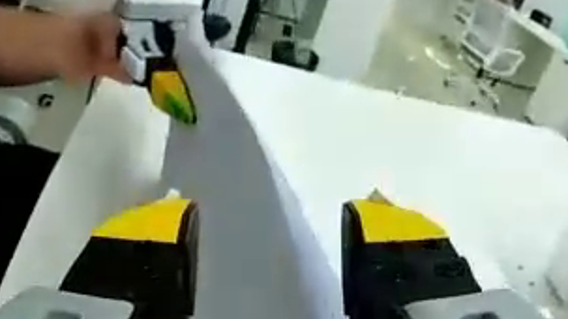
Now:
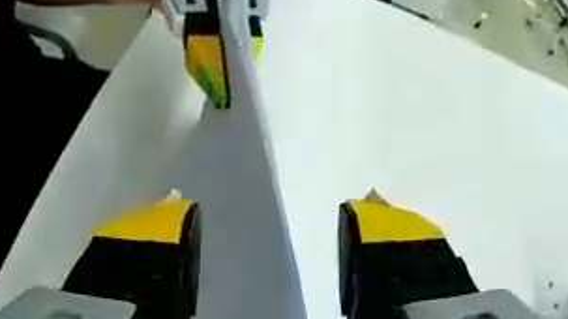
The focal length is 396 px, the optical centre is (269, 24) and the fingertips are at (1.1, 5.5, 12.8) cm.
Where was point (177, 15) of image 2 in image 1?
[139, 61]
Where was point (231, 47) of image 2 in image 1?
[191, 80]
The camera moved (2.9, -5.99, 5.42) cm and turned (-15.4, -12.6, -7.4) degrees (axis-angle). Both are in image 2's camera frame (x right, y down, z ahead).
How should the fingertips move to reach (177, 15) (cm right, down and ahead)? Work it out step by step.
In image 1: (139, 61)
Lens distortion: small
With the camera's turn undone = (139, 61) rotated by (15.4, 12.6, 7.4) degrees = (233, -57)
Shift in y = -57 - 15 = -72 px
Pixels from centre = -57 - 24 = -81 px
Depth = (focal length · move down - pixels from centre · move ahead) / shift = (396 · (-5.99) - (-81) · 5.42) / (-72) = (-2372.04 - (-439.02)) / (-72) = -1933.02 / (-72) = 26.8 cm
Right of the camera ≈ -6.4 cm
Down from the camera ≈ -0.6 cm
Offset = (right, down, depth) - fingertips = (-6.4, -0.6, 26.8) - (1.1, 5.5, 12.8) = (-7.5, -6.1, 14.0) cm
Between the fingers? no
